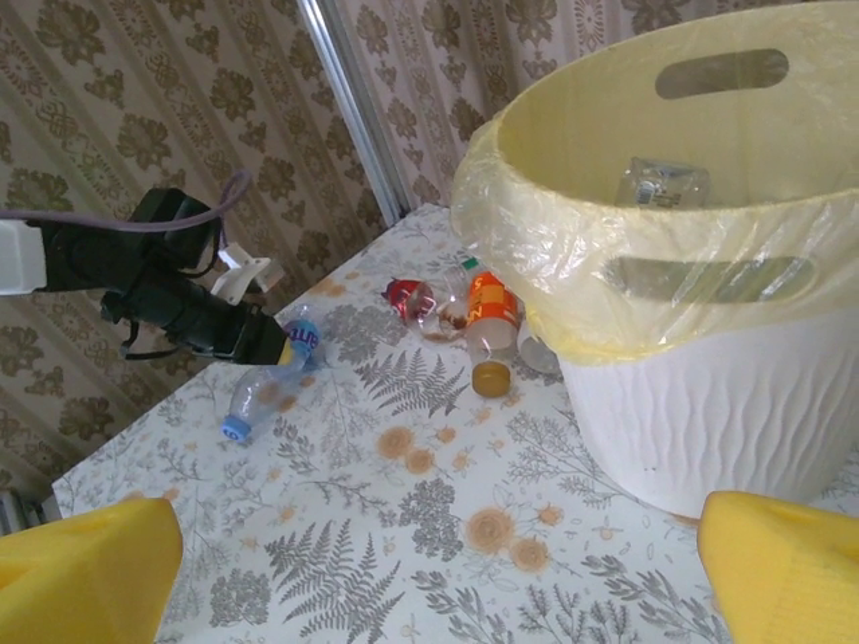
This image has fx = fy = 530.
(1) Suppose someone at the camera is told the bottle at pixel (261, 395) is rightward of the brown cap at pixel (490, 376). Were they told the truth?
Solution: no
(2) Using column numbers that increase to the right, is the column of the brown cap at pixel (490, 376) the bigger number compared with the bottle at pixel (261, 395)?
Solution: yes
